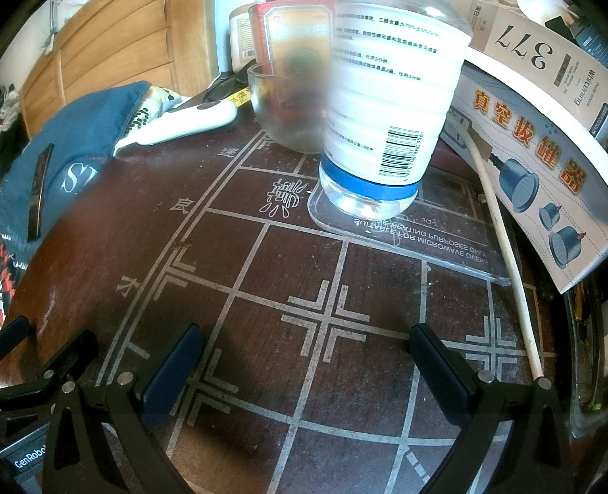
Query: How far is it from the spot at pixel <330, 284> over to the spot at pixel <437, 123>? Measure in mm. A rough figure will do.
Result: Around 108 mm.
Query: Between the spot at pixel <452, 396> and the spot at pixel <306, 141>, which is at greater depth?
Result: That would be the spot at pixel <306, 141>.
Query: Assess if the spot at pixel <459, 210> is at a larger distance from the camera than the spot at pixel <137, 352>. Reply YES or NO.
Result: YES
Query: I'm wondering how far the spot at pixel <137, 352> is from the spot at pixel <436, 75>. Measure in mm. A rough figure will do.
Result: I'd say 211 mm.
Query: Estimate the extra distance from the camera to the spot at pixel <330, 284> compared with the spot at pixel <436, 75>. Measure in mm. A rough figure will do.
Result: 62 mm more distance.
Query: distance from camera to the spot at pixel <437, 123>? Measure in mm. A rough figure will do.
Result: Approximately 101 mm.
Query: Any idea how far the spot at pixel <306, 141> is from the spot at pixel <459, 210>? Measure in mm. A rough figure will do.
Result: Estimated: 145 mm.
